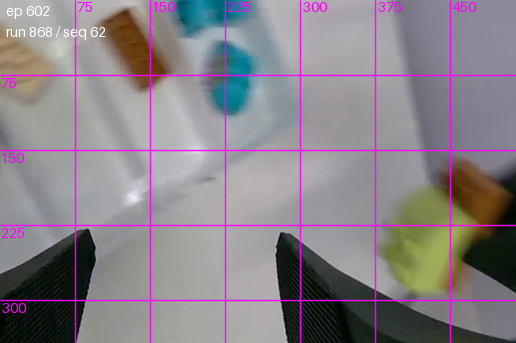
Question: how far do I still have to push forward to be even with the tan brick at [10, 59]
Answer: Around 19.7 cm.

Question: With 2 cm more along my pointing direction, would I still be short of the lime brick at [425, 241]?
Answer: Yes.

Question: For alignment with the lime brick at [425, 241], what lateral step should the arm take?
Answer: 11.7 cm to the right.

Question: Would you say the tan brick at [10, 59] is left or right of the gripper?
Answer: Left.

